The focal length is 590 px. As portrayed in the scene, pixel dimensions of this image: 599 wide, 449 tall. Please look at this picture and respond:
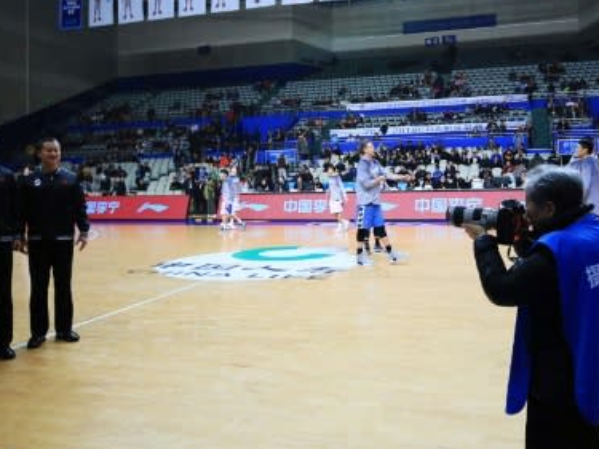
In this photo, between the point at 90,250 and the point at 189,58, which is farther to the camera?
the point at 189,58

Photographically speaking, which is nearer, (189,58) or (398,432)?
(398,432)

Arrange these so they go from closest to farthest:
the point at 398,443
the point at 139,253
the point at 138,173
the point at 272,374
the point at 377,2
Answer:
the point at 398,443 < the point at 272,374 < the point at 139,253 < the point at 138,173 < the point at 377,2

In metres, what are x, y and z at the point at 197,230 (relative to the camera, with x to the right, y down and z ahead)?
(-2.85, 0.12, 17.24)

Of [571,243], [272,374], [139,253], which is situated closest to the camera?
[571,243]

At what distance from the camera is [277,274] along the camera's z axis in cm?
908

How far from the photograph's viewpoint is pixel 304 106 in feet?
98.9

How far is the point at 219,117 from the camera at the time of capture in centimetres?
3015

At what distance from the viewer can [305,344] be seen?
5.27m

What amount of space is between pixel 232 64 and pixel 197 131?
227 inches

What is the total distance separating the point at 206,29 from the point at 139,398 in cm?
3059

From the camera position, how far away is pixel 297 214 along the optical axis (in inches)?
770

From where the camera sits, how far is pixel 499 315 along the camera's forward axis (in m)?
5.93

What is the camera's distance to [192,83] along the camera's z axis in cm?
3440

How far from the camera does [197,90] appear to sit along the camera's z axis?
3413cm

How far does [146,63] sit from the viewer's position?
111ft

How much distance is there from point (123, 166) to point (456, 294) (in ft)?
77.8

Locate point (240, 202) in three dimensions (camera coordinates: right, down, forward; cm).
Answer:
(-192, -80, 2006)

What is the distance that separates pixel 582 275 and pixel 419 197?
1654 centimetres

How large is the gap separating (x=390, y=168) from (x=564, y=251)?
64.3 feet

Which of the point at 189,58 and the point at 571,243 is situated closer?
the point at 571,243

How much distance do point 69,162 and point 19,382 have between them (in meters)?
26.7

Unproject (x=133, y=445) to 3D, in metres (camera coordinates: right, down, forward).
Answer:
(-0.89, 1.18, 3.46)
